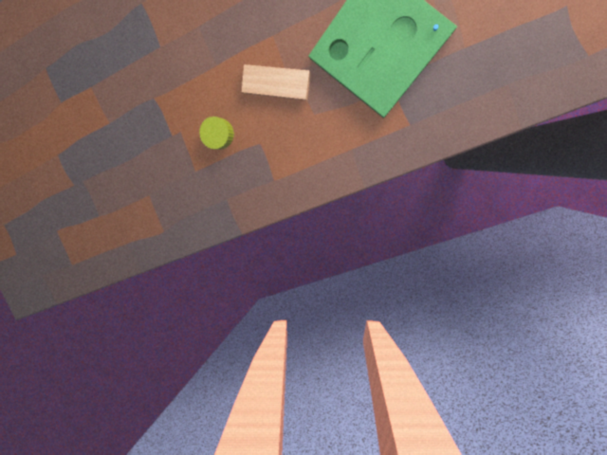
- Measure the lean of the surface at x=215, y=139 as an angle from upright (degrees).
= 90
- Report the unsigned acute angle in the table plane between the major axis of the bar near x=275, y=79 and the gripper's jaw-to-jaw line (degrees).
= 8
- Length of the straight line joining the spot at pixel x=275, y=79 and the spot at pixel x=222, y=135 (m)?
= 0.097
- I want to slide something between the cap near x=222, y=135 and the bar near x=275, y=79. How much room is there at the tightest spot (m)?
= 0.042
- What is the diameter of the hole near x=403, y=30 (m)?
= 0.028
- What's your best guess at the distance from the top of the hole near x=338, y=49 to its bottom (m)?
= 0.012
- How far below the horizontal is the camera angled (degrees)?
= 74
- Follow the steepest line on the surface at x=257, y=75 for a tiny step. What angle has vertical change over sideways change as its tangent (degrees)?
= 0
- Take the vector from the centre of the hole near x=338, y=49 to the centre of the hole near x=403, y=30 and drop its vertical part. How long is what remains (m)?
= 0.073
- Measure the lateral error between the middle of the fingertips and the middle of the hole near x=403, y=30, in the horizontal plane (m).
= 0.213
